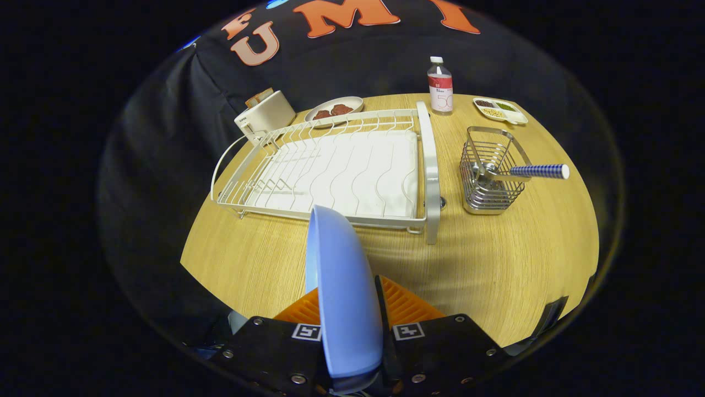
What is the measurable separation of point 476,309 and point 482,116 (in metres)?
0.492

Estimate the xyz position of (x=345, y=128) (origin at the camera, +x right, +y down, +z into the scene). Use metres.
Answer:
(-0.031, -0.218, 0.408)

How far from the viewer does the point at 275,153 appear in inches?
17.56

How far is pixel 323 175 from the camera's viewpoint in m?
0.335

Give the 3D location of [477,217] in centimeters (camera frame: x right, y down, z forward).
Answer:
(16.8, 1.9, 21.3)

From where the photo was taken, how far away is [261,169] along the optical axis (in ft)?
1.363

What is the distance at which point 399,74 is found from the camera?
468mm

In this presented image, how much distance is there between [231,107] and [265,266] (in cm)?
100.6

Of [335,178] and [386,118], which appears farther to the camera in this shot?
[386,118]

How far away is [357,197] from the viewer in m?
0.280

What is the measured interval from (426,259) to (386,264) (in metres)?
0.051

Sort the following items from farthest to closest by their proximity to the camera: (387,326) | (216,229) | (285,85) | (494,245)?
(285,85) > (216,229) > (494,245) > (387,326)

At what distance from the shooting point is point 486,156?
21.0 cm

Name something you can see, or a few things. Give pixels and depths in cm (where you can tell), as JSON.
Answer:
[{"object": "basket", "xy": [490, 180]}, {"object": "spoon", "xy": [529, 172]}, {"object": "dish rack", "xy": [429, 165], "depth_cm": 14.8}]

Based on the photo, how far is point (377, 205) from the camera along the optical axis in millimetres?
261

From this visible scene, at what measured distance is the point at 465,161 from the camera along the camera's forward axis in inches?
8.31

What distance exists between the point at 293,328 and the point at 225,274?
1.089 feet

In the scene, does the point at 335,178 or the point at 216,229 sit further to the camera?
the point at 216,229
